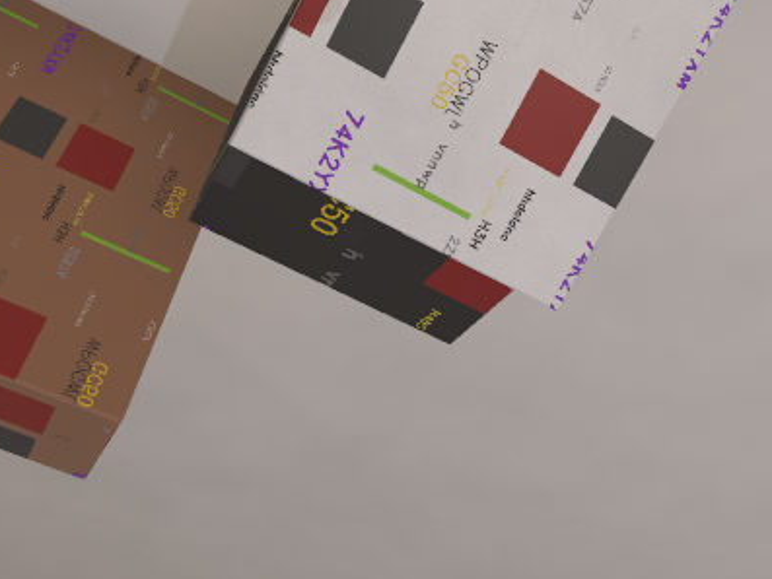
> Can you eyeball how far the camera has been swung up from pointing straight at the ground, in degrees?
approx. 50°
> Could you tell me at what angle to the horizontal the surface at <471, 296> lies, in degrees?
approx. 0°
